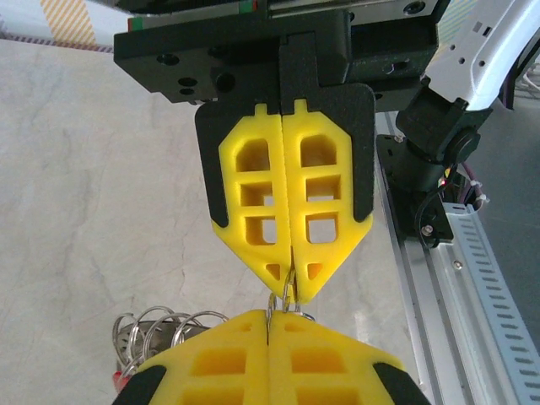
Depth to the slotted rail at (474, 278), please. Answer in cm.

roughly 38.0 cm

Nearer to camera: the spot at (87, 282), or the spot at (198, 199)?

the spot at (87, 282)

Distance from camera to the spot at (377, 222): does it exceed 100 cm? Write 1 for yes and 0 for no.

0

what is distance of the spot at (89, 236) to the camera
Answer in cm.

roughly 36.9 cm

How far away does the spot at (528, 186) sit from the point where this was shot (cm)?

roughly 48.9 cm

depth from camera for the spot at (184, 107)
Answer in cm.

roughly 54.3 cm

